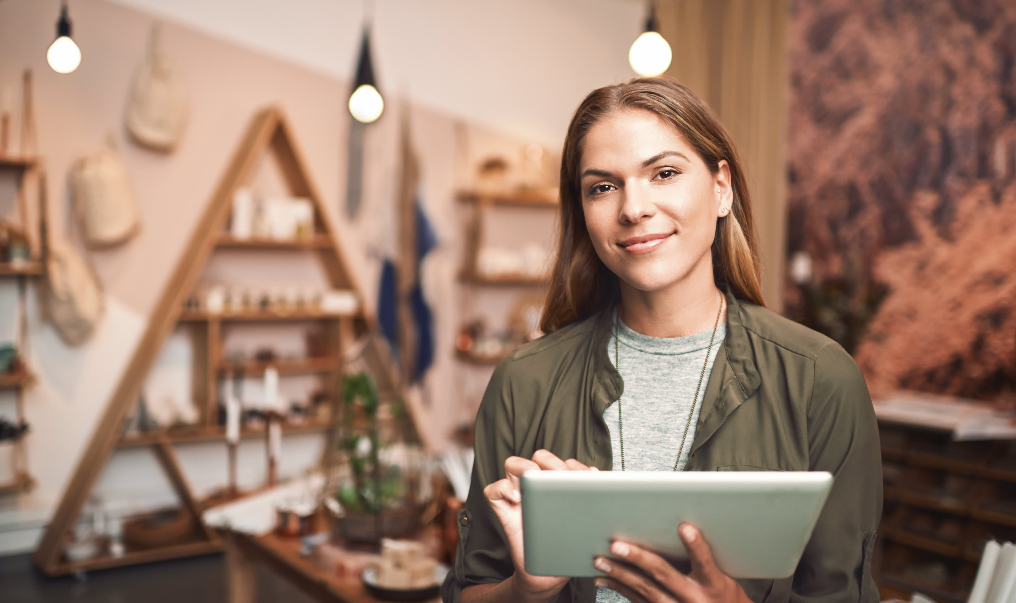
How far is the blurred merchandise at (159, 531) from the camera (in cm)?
360.9
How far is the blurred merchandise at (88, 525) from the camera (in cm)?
357.0
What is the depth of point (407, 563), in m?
1.64
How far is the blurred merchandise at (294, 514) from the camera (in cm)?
202.0
